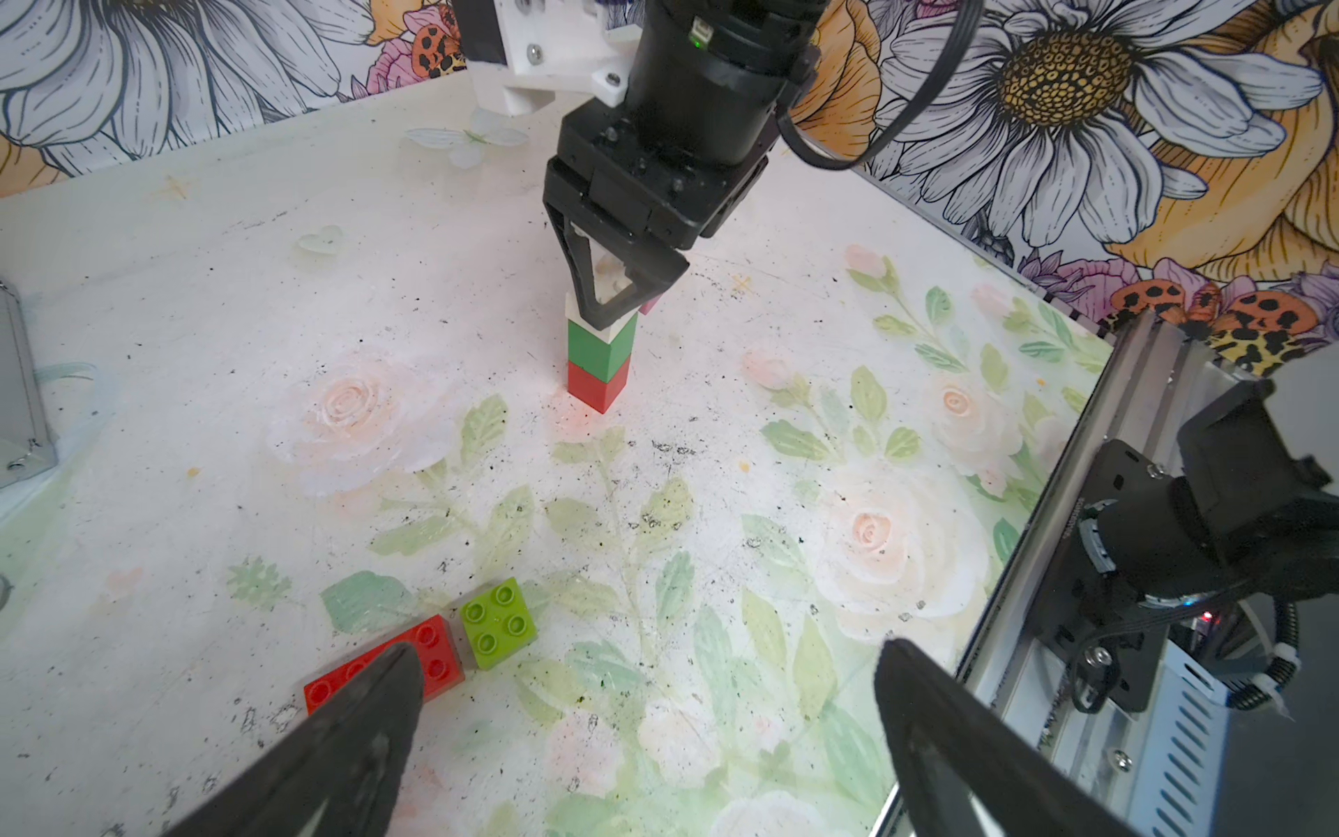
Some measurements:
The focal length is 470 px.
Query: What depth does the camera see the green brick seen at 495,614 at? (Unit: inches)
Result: 9.6
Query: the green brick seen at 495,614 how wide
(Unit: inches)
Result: 1.3
